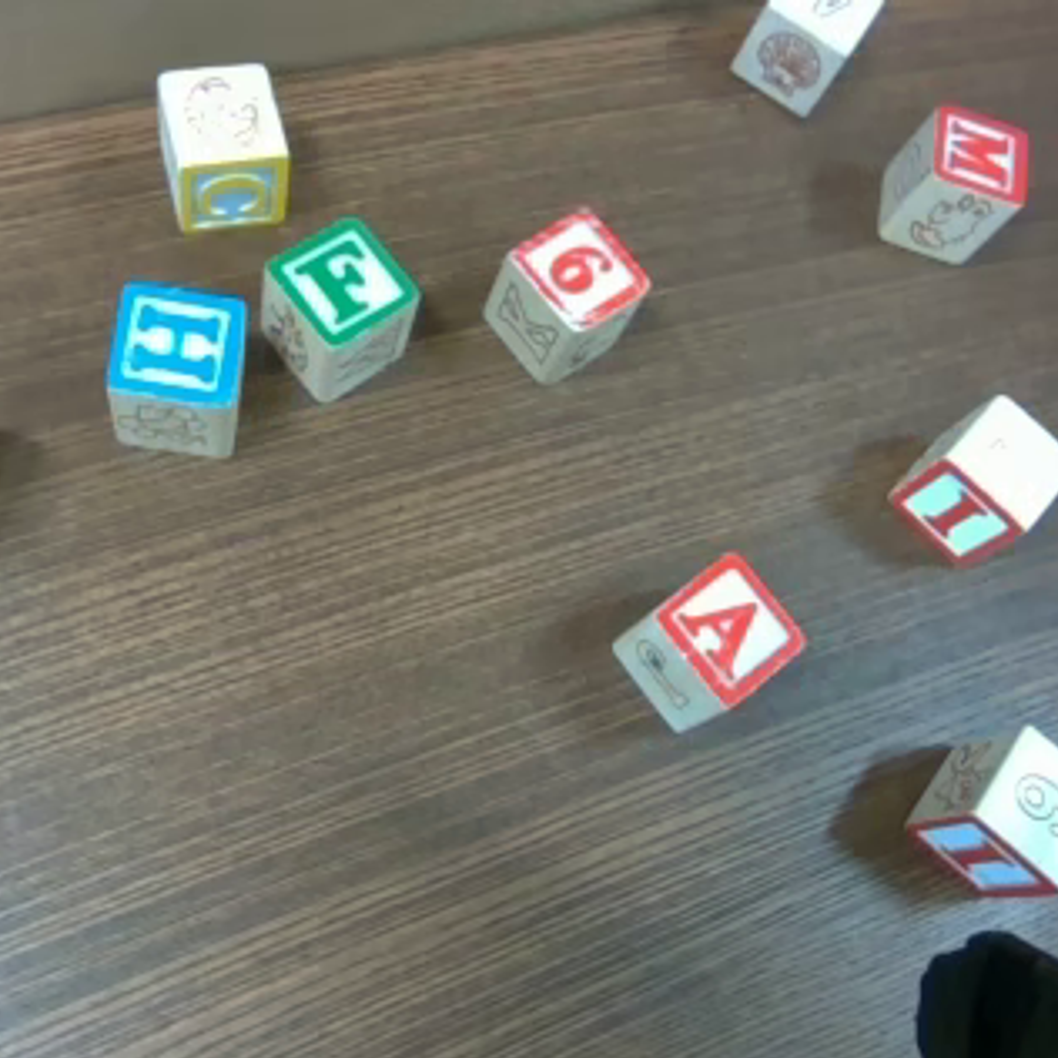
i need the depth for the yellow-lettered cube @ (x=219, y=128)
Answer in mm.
about 287 millimeters
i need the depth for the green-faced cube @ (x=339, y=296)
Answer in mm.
about 276 millimeters
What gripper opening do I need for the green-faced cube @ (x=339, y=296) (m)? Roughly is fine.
about 0.04 meters
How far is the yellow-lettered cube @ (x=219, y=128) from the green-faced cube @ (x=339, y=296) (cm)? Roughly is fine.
about 6 centimeters
